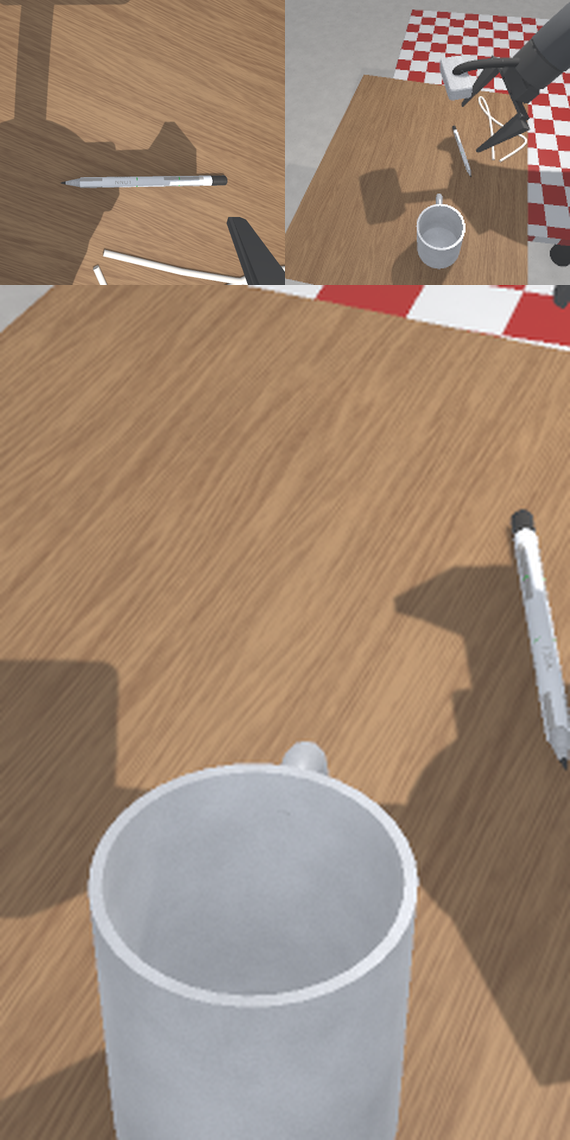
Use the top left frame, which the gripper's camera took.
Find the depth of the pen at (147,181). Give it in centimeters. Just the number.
22

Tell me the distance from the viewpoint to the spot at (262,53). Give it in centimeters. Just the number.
24

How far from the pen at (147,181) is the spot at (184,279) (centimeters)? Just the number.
10

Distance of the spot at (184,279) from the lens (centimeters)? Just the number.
24

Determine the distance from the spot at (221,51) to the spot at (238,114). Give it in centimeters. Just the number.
6

